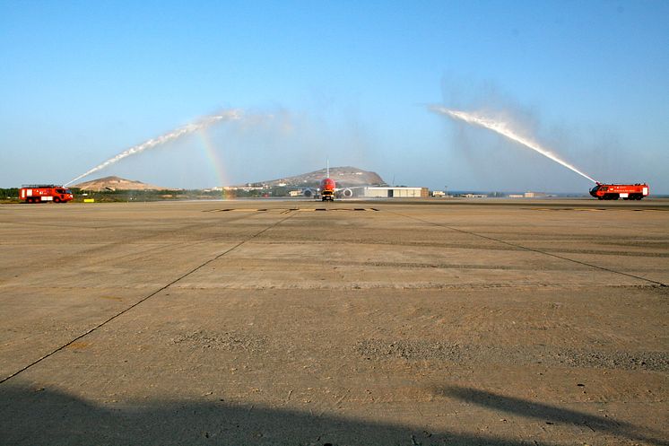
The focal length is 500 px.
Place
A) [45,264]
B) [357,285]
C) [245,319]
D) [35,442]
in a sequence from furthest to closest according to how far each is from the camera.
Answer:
[45,264], [357,285], [245,319], [35,442]

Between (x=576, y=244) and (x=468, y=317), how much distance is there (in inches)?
421

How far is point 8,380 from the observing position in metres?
4.61

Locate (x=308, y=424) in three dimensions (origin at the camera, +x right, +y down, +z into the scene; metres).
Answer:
(-0.20, 1.53, 3.77)

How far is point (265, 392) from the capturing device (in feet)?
14.3

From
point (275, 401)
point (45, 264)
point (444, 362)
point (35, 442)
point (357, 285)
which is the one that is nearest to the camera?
point (35, 442)

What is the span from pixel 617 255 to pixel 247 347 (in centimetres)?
1146

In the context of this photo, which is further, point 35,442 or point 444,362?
point 444,362

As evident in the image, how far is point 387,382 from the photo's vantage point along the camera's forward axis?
4.58 meters

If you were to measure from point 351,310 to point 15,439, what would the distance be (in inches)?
178

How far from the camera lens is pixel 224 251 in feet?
46.4

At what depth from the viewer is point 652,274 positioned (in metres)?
10.4

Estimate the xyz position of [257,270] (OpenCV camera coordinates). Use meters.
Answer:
(-1.69, 1.05, 10.96)

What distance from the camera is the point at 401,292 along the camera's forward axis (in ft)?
28.1

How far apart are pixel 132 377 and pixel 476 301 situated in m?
5.30

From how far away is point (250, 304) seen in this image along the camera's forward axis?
771 centimetres

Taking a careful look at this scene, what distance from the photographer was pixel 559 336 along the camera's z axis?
19.7 feet

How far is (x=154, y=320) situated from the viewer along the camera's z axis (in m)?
6.68

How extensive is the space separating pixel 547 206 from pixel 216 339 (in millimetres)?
47278

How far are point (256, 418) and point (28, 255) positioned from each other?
1238cm

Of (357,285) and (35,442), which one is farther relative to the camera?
(357,285)

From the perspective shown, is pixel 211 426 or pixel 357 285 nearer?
pixel 211 426

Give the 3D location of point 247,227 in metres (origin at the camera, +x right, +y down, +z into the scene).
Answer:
(-4.06, 0.21, 23.14)
